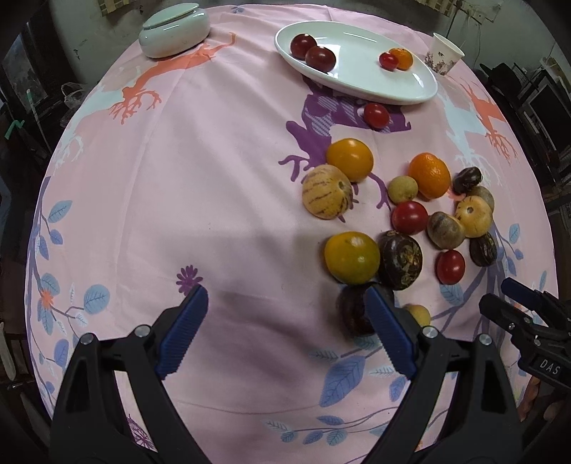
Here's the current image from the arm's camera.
In camera coordinates, the striped melon @ 327,190 has a depth of 15.2 cm.
The real-world distance between the spot at pixel 275,169 and the mandarin @ 429,175 is approximately 14.4 cm.
The camera sees the mandarin @ 429,175 at a depth of 16.5 cm.
